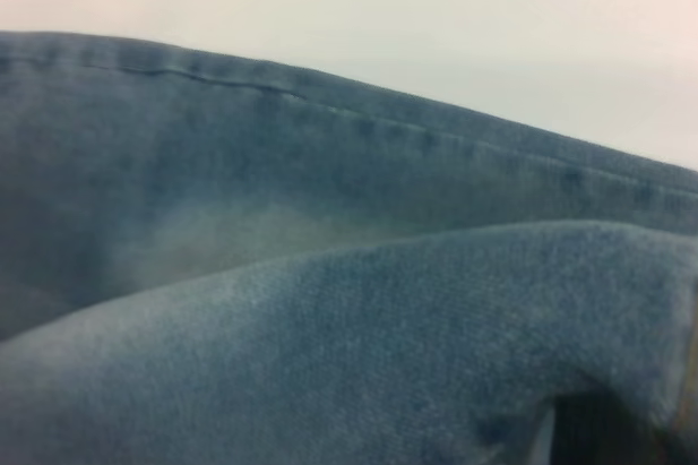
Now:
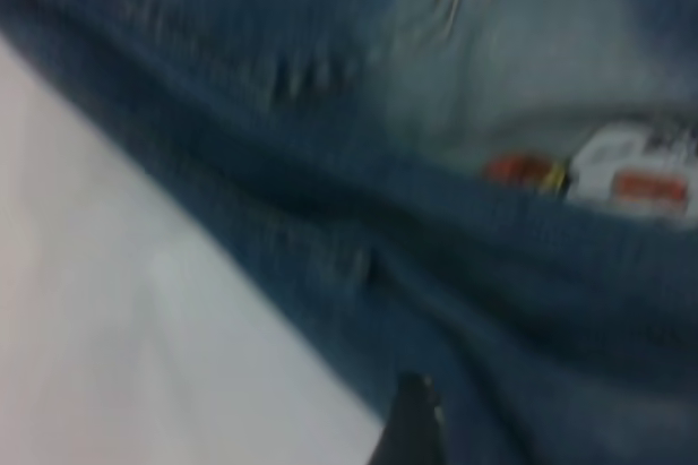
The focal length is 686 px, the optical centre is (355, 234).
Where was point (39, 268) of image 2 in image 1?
out of view
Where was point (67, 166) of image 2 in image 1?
out of view
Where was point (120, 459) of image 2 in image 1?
out of view
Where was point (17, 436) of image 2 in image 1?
out of view
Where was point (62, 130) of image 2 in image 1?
out of view
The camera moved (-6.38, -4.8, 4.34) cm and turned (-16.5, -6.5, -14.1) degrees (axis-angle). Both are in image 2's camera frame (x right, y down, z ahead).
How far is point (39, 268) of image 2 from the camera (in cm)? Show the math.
In image 1: out of view, so can't triangulate
Depth by eye ≈ 28.3 cm
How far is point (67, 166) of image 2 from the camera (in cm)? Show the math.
In image 1: out of view, so can't triangulate
Depth by eye ≈ 28.8 cm
